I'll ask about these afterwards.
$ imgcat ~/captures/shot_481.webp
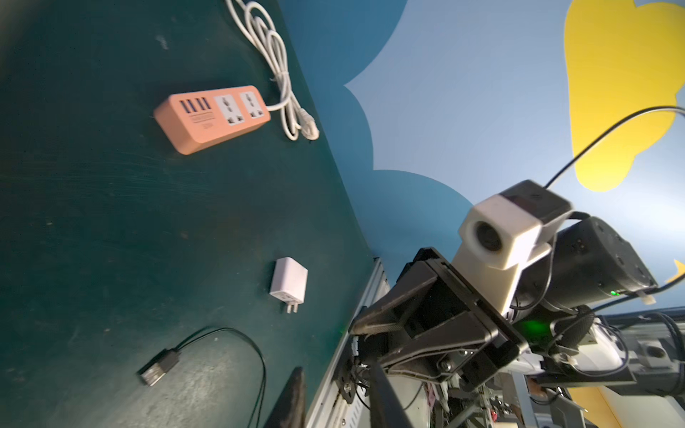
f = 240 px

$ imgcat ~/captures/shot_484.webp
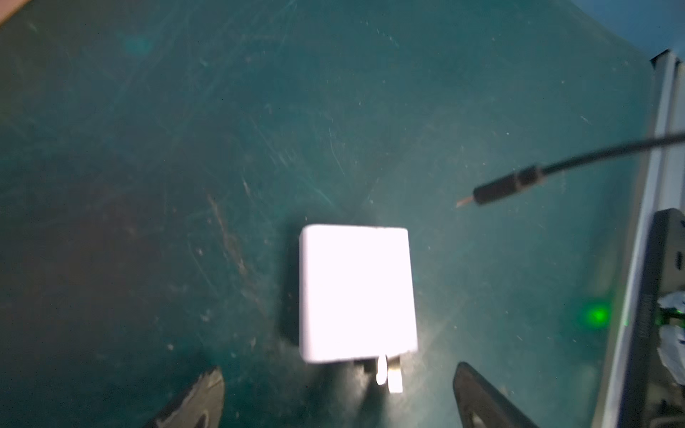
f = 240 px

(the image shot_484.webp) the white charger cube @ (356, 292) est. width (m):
0.048
